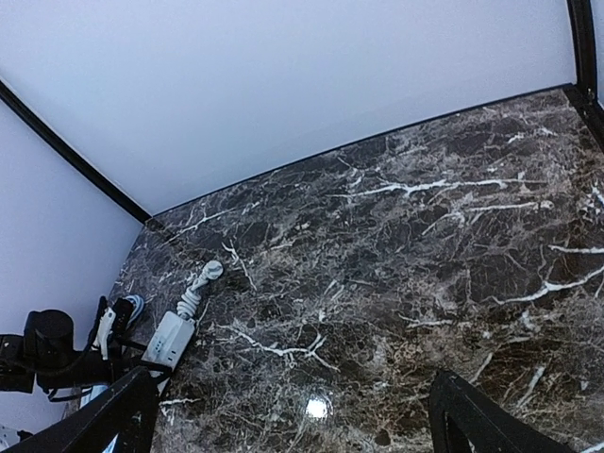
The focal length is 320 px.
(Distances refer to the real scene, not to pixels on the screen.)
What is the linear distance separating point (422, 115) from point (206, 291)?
0.493 meters

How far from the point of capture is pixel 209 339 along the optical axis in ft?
1.560

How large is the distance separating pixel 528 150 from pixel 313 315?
0.360m

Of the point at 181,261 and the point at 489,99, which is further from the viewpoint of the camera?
the point at 181,261

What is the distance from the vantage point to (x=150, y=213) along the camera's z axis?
1.002 metres

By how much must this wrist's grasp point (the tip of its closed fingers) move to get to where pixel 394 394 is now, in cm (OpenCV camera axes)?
(10.0, 11.2, 18.6)

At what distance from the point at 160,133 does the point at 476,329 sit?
72.0 centimetres

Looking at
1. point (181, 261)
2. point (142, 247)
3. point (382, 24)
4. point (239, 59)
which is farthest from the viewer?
point (142, 247)

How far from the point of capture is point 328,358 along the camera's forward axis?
0.347 m

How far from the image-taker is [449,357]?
0.270 m

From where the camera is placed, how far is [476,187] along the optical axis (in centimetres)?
36.4

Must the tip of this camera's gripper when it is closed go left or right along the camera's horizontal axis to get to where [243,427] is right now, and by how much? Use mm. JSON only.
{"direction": "left", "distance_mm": 63}

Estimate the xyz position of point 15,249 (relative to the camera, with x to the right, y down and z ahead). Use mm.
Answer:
(-750, 60, 649)

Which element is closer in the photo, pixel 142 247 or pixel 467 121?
pixel 467 121

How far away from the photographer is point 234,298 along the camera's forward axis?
1.638 feet

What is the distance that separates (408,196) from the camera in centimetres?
42.3

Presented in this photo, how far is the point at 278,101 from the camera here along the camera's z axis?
566 mm

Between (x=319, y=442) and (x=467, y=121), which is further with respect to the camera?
(x=467, y=121)

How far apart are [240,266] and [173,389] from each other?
0.778 ft

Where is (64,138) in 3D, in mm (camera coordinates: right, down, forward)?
(-682, -266, 775)

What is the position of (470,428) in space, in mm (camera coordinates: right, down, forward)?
(47, 54, 66)

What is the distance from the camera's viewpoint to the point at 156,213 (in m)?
0.991

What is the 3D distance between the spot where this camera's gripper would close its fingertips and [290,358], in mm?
302

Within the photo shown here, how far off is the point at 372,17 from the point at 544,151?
1.009 feet

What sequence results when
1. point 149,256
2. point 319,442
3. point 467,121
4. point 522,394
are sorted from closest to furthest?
1. point 522,394
2. point 319,442
3. point 467,121
4. point 149,256

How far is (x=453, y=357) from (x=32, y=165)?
41.75 inches

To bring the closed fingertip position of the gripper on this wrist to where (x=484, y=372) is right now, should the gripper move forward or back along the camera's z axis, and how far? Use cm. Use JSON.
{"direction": "forward", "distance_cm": 14.7}
